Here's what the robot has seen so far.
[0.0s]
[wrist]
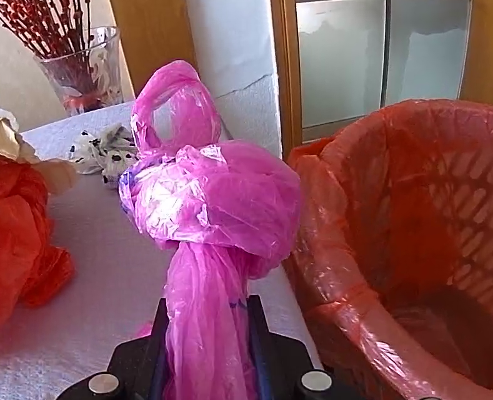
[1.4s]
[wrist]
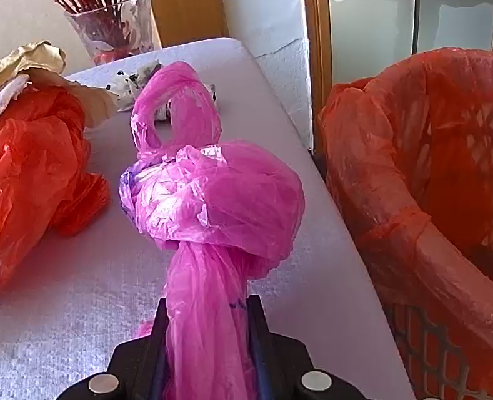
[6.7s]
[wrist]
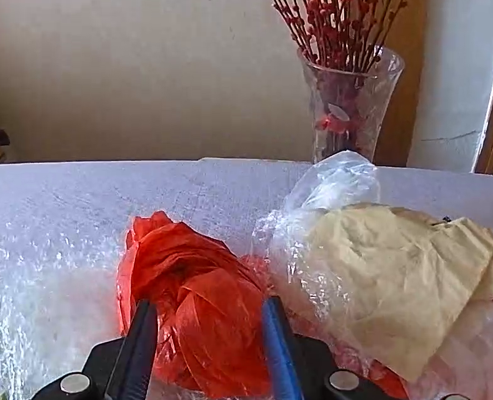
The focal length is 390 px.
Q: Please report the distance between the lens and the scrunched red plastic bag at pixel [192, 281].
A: Approx. 13.3 centimetres
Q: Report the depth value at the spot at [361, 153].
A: Approx. 51.0 centimetres
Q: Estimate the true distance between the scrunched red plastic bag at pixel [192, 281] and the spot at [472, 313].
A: Approx. 10.0 centimetres
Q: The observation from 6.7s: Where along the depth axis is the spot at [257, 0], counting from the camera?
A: Approx. 69.9 centimetres
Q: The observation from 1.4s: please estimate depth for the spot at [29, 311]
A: Approx. 16.1 centimetres
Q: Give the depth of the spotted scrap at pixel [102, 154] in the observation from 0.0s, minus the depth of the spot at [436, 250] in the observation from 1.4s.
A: 11.9 centimetres
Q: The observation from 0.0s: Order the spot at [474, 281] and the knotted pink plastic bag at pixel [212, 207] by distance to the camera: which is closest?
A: The knotted pink plastic bag at pixel [212, 207]
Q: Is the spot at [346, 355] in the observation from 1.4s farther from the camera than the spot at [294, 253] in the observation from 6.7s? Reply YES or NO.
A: NO
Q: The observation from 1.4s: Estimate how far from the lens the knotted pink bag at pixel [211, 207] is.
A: Approx. 11.0 centimetres
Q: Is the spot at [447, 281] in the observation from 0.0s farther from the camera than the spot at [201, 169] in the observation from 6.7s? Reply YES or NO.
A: YES
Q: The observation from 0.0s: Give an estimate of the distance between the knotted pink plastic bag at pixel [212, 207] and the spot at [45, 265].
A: Approx. 13.3 centimetres
